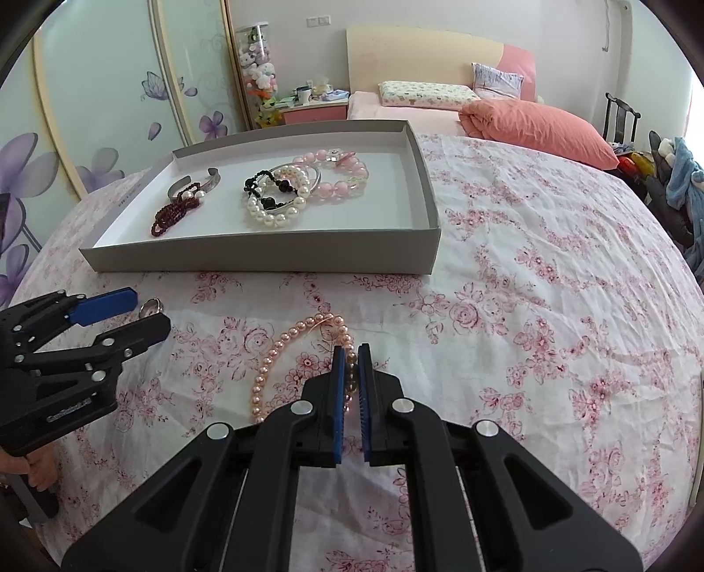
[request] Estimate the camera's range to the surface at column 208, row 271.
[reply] 0.175 m
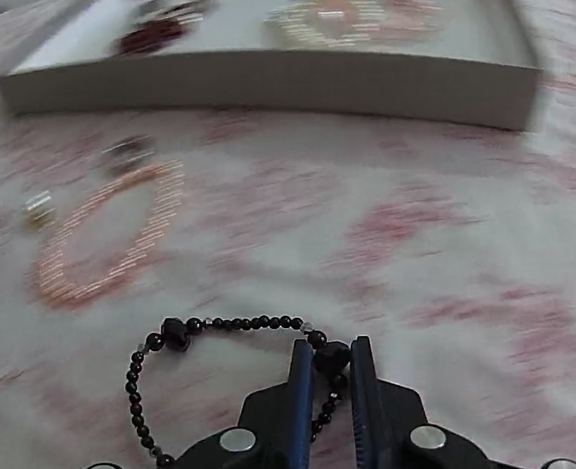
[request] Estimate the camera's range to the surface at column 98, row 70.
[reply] 0.210 m
